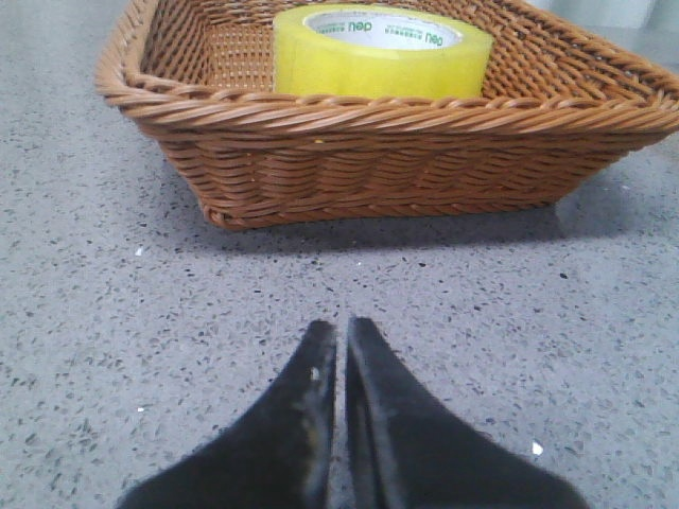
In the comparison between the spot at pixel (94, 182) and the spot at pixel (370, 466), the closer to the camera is the spot at pixel (370, 466).
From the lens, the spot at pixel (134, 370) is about 157 millimeters away.
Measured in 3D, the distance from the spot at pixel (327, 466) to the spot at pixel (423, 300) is 136 millimeters.
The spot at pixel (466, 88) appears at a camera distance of 244 millimeters.
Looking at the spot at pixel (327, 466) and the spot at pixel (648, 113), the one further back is the spot at pixel (648, 113).
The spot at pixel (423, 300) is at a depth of 194 millimeters.
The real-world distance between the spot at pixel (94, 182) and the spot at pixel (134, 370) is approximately 114 millimeters.
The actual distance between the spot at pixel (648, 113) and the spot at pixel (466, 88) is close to 78 millimeters.
